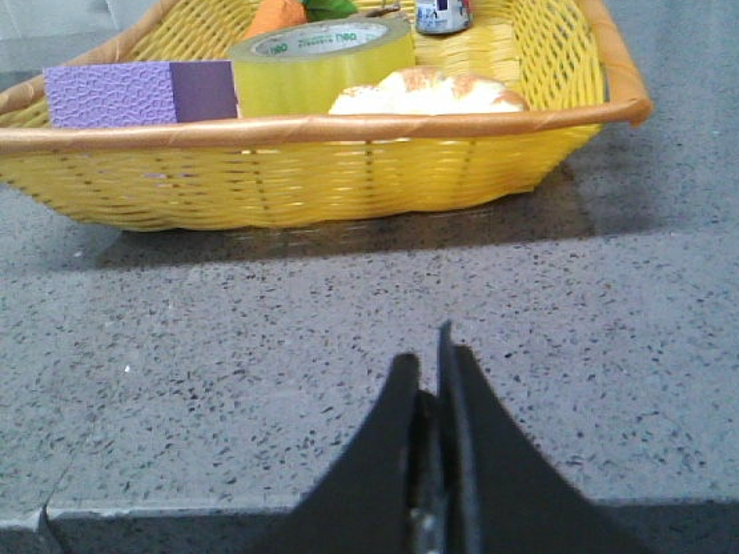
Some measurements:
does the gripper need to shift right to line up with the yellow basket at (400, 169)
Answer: No
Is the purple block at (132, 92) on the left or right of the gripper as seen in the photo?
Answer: Left
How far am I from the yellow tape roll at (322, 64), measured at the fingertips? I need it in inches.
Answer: 10.2 in
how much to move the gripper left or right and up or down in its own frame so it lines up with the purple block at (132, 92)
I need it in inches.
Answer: Left 5.1 in; up 0.9 in
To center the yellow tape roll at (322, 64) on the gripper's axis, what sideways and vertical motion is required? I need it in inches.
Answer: Left 2.1 in; up 1.1 in
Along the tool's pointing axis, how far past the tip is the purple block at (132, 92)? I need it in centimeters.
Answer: 19.4 cm
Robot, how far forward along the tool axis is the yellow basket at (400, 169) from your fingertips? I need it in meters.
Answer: 0.168 m
